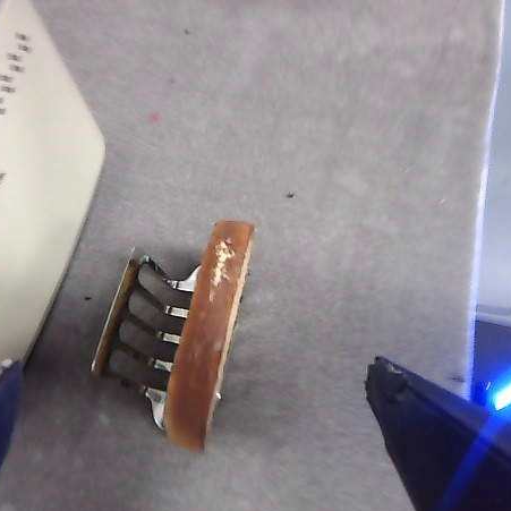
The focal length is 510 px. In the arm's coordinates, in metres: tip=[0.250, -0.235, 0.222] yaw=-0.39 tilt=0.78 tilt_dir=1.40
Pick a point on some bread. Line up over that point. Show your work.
Bread: at (211, 329)
Spot straight below the gripper: (271, 443)
Gap right in the picture ≈ -0.009 m
Gap up in the picture ≈ 0.032 m
Picture right, in the arm's axes = (cos(yaw), sin(yaw)) = (cos(-0.39), sin(-0.39)) = (0.925, -0.380)
Picture up, in the arm's axes = (-sin(yaw), cos(yaw)) = (0.380, 0.925)
Move = gap right × picture right + gap up × picture up = -0.009 × (0.925, -0.380) + 0.032 × (0.380, 0.925) = (0.004, 0.033) m
New position = tip + move = (0.250, -0.235) + (0.004, 0.033) = (0.254, -0.202) m
Distance to move = √(0.004² + 0.033²) = 0.033 m
Lined up before the move (within 0.02 m)? 0.033 ≥ 0.02, so no
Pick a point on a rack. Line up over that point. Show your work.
Rack: at (134, 331)
Spot straight below the gripper: (271, 443)
Gap right in the picture ≈ -0.089 m
Gap up in the picture ≈ 0.076 m
Picture right, in the arm's axes = (cos(yaw), sin(yaw)) = (cos(-0.39), sin(-0.39)) = (0.925, -0.380)
Picture up, in the arm's axes = (-sin(yaw), cos(yaw)) = (0.380, 0.925)
Move = gap right × picture right + gap up × picture up = -0.089 × (0.925, -0.380) + 0.076 × (0.380, 0.925) = (-0.053, 0.104) m
New position = tip + move = (0.250, -0.235) + (-0.053, 0.104) = (0.197, -0.131) m
Distance to move = √((-0.053)² + 0.104²) = 0.117 m
Lined up before the move (within 0.02 m)? 0.117 ≥ 0.02, so no
